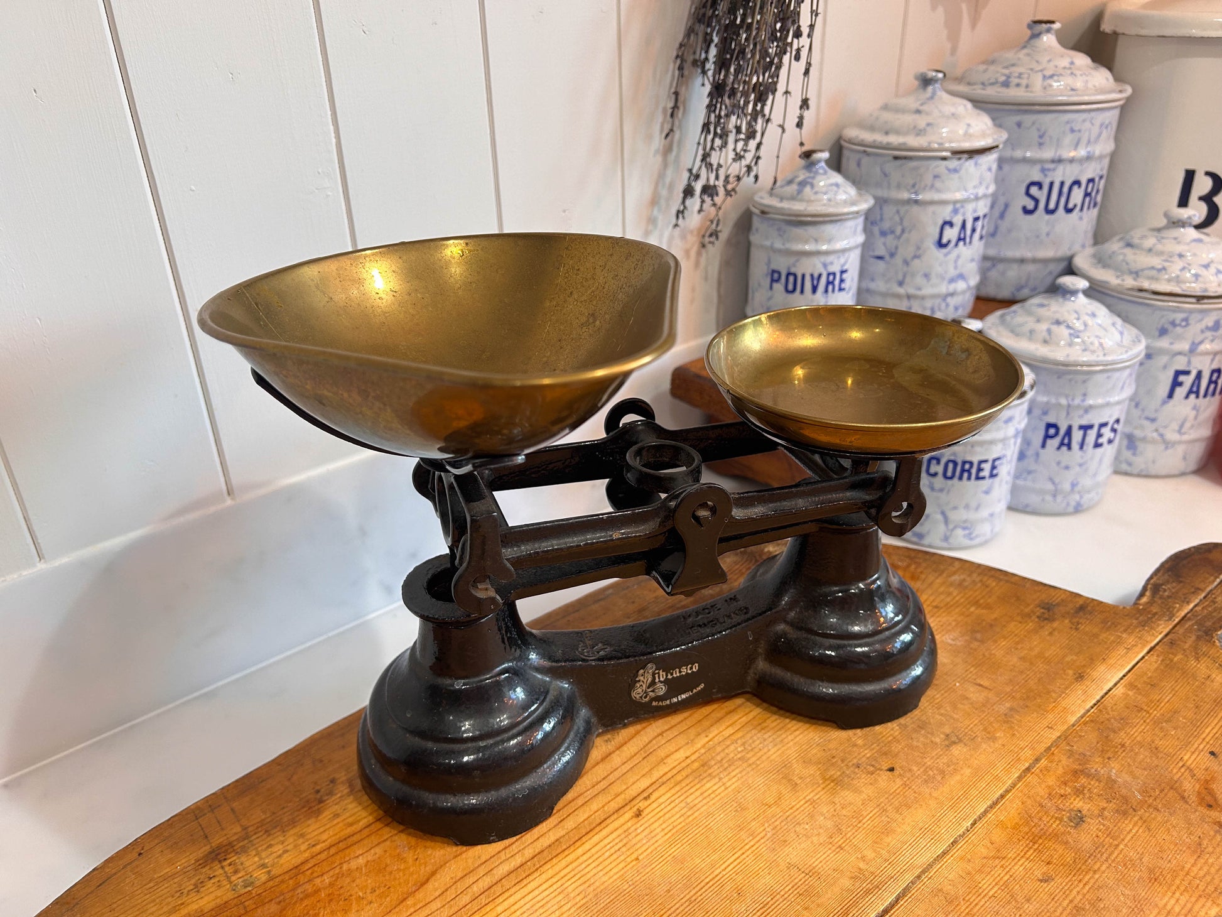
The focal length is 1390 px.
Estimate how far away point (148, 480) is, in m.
0.802
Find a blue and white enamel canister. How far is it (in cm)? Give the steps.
Location: (1043, 157)
Edge pixels: (1032, 294), (1054, 22)
Size in pixels = √((1054 - 1032)² + (294 - 22)²) = 273 px
Actual size ≈ 22.1 cm
Depth = focal length · actual size / size in pixels = 1390 · 22.1 / 273 = 112.5 cm
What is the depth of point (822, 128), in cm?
109.8
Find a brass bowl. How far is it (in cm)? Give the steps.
Location: (456, 335)
Edge pixels: (206, 331), (672, 324)
Size in pixels = √((672 - 206)² + (331 - 324)²) = 466 px
Actual size ≈ 21.8 cm
Depth = focal length · actual size / size in pixels = 1390 · 21.8 / 466 = 65.0 cm
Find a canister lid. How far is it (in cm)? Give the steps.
Location: (1039, 73)
Edge pixels: (946, 81), (1130, 88)
Size in pixels = √((1130 - 946)² + (88 - 81)²) = 184 px
Actual size ≈ 14.6 cm
Depth = focal length · actual size / size in pixels = 1390 · 14.6 / 184 = 110.3 cm
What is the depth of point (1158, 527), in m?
1.079
